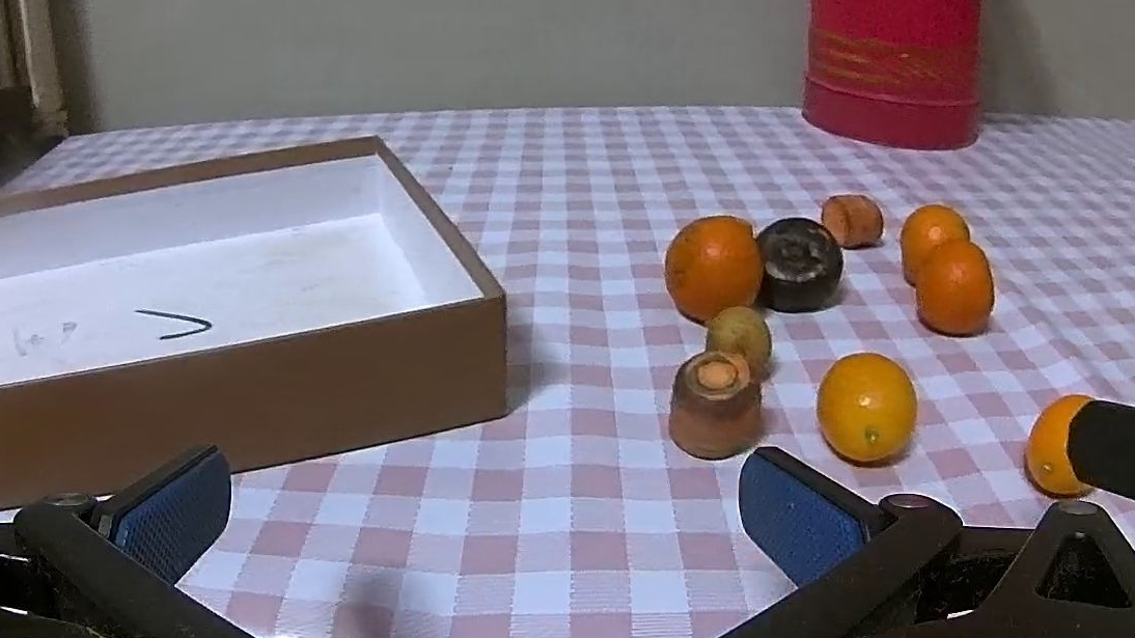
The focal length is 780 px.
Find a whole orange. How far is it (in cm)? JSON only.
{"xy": [715, 267], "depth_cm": 28.3}
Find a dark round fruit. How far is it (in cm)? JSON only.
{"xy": [801, 253], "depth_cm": 30.1}
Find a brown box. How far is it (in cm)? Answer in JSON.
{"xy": [0, 352], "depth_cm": 29.3}
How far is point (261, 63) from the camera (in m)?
0.673
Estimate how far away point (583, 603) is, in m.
0.178
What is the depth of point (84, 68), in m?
0.689
